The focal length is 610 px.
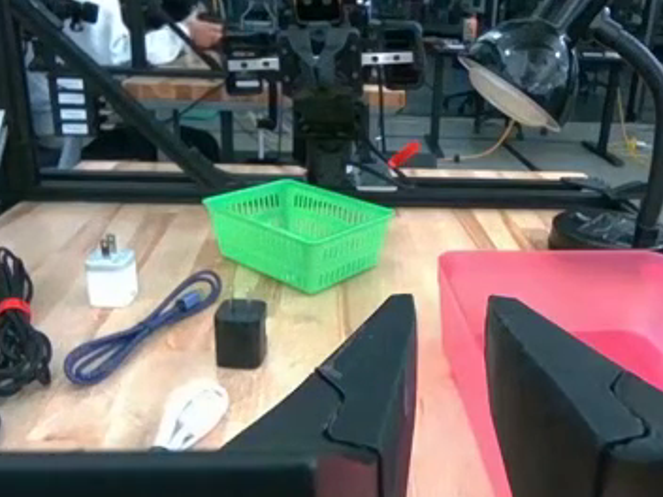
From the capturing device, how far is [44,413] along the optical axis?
394mm

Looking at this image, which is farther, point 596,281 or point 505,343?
point 596,281

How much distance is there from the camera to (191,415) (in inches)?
15.36

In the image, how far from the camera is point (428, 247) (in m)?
0.643

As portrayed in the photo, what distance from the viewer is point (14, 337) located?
43.2 cm

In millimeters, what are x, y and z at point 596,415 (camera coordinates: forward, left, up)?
(63, -28, -18)

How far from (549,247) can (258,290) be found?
0.315 meters

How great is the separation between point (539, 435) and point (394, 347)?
2.2 cm

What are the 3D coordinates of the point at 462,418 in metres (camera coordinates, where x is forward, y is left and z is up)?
(0.383, -0.083, -0.107)

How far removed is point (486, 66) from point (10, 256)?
45.7 cm

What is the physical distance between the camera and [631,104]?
412.9cm

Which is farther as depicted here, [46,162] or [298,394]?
[46,162]

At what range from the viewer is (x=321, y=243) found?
0.517 meters

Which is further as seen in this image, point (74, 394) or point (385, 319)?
point (74, 394)

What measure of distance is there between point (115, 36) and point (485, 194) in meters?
1.590

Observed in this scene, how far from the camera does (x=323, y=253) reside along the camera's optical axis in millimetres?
525

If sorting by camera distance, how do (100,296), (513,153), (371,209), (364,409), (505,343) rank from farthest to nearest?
(513,153)
(371,209)
(100,296)
(505,343)
(364,409)

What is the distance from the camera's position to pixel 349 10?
565mm

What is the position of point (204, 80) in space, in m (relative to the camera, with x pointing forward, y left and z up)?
(1.770, 0.354, 0.480)

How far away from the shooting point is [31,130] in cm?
75.3

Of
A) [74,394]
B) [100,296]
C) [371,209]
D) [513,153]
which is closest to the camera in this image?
[74,394]

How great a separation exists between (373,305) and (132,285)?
200 millimetres
